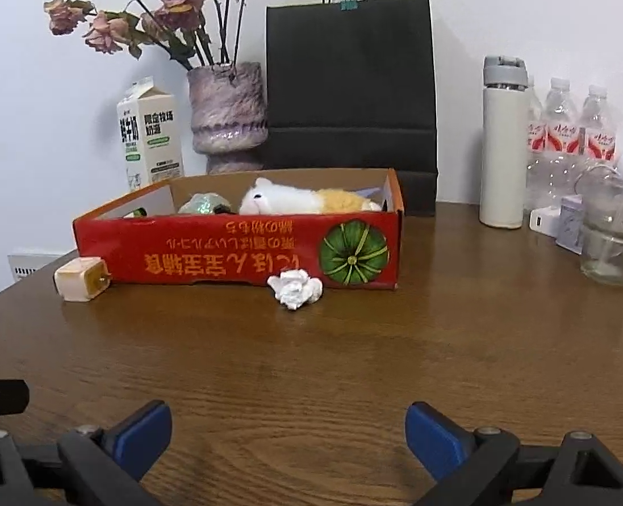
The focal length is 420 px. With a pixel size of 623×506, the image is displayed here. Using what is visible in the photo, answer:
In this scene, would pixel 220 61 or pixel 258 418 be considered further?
pixel 220 61

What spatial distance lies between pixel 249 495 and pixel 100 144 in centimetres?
90.1

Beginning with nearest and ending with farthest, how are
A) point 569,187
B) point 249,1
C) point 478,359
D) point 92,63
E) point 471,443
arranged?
point 471,443
point 478,359
point 569,187
point 249,1
point 92,63

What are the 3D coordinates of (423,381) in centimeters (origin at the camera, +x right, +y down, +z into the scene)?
(6.8, 7.5, 23.9)

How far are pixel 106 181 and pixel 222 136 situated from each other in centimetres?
41.6

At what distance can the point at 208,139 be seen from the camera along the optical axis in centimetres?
63.7

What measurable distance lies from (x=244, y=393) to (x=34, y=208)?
3.514 feet

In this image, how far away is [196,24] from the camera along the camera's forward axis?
53.3cm

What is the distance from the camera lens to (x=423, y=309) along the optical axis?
1.060ft

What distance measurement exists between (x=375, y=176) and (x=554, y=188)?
29.5 centimetres

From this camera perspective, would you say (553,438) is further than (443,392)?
No

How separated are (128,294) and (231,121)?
13.84 inches

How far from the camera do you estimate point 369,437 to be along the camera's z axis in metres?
0.197

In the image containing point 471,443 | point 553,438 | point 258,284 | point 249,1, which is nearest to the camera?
point 471,443

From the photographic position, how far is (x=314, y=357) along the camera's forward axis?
26.8 cm

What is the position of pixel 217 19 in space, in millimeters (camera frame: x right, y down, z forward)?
(-145, -383, 597)

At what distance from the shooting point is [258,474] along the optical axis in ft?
0.579

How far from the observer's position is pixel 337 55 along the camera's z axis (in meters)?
0.558

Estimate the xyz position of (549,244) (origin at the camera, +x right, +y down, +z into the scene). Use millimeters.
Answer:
(298, -19, 471)

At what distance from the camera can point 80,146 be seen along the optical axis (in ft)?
2.872

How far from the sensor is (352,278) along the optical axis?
356mm

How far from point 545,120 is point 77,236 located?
64.7 centimetres

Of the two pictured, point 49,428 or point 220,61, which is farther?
point 220,61
